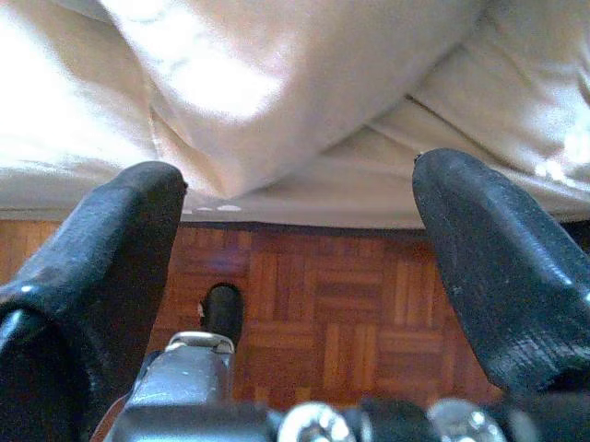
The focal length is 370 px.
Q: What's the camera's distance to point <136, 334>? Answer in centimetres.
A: 7.1 cm
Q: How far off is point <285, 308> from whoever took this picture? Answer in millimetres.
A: 668 mm
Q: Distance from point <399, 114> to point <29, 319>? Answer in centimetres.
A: 22.0 cm
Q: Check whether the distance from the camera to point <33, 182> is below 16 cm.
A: no
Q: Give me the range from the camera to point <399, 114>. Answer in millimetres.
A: 229 mm
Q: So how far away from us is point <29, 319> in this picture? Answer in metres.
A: 0.052 m
